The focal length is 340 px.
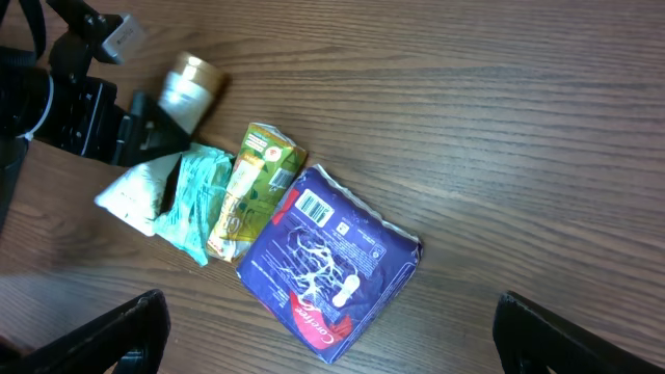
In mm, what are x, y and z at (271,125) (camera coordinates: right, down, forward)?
(-64, -66, 372)

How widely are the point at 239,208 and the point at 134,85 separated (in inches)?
10.27

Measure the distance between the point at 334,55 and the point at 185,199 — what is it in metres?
0.22

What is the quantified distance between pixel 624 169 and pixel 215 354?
43.3 cm

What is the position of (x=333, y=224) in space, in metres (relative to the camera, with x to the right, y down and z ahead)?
(0.003, 0.033, 0.284)

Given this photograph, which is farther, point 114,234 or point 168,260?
point 114,234

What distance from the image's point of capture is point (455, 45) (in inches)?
12.45

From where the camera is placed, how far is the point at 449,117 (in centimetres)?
31.4

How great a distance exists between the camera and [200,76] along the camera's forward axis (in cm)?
35.1

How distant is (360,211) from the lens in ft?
0.95

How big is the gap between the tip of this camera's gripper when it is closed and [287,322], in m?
0.22

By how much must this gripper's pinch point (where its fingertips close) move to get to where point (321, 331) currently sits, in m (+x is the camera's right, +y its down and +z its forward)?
(-0.006, 0.088, 0.187)

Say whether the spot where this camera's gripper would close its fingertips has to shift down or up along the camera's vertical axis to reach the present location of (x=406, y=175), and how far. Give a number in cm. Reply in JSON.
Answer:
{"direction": "up", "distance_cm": 4.5}

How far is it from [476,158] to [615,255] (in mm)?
131

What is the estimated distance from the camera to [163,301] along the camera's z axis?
94mm

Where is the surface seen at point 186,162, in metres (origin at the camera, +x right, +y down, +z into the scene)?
(-0.153, -0.024, 0.359)

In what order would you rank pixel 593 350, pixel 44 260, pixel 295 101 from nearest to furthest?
pixel 593 350 → pixel 295 101 → pixel 44 260

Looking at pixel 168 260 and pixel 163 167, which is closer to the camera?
pixel 163 167

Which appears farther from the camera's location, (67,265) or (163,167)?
(67,265)

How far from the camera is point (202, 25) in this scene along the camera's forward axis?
413mm

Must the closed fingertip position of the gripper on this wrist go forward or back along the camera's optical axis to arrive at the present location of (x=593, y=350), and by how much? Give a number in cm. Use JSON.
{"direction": "back", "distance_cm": 3.3}

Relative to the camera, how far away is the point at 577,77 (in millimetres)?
283

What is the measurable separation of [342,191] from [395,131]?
0.08 meters

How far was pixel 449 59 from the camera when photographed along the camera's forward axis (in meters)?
0.32

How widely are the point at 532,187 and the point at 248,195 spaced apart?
0.830 ft

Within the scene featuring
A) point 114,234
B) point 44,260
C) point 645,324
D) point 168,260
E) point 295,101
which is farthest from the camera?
point 44,260

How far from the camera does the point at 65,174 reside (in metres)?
0.47
